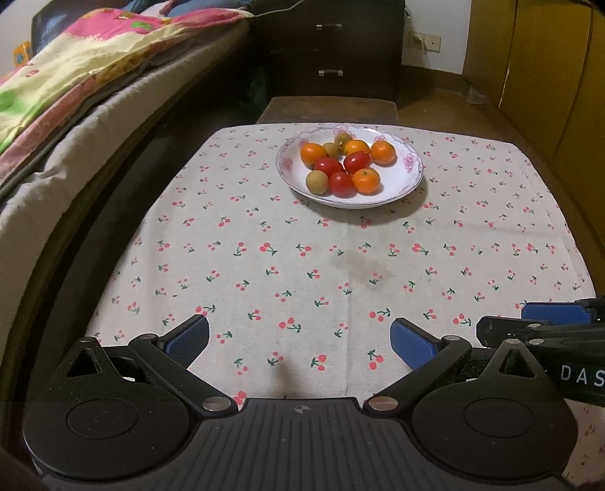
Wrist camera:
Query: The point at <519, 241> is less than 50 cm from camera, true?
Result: yes
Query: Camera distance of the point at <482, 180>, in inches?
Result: The depth is 13.7 in.
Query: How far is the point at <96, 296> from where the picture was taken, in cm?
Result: 26.6 cm or so.
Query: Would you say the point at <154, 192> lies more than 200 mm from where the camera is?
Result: yes
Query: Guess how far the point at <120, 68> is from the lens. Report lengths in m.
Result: It's roughly 0.299 m from the lens.
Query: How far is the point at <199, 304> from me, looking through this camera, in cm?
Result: Around 25.8 cm.
